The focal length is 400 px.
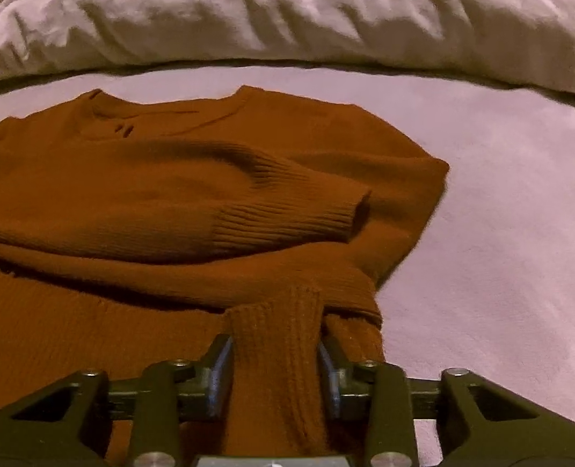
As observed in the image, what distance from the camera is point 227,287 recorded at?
0.165m

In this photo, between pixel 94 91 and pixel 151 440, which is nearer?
pixel 151 440

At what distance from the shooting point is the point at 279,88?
38.5cm

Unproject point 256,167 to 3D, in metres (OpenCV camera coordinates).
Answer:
(-0.018, -0.039, 0.235)

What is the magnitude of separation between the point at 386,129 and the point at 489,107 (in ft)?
0.447

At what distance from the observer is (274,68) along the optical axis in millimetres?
424

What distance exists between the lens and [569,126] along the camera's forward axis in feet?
1.032

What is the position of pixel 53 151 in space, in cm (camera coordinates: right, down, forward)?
(-20.1, -7.3, 29.9)

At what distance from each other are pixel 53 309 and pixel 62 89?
0.413m

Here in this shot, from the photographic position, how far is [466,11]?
33.9cm

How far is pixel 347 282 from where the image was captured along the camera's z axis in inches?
6.53

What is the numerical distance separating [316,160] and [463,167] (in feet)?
0.368

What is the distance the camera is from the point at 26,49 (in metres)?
0.472

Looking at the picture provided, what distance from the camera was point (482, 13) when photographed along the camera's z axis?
1.087 feet

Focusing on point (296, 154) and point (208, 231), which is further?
point (296, 154)

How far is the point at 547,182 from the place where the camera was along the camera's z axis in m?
0.254

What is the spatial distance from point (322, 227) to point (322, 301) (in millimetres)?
54

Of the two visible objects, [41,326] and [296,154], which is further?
[296,154]

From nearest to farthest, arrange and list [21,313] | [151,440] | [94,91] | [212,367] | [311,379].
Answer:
1. [151,440]
2. [212,367]
3. [311,379]
4. [21,313]
5. [94,91]

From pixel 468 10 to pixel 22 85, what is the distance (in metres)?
0.631

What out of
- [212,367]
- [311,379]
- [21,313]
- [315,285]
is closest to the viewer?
[212,367]

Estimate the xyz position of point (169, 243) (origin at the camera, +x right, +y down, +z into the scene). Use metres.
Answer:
(-0.058, 0.005, 0.192)

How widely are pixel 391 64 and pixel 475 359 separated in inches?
13.74
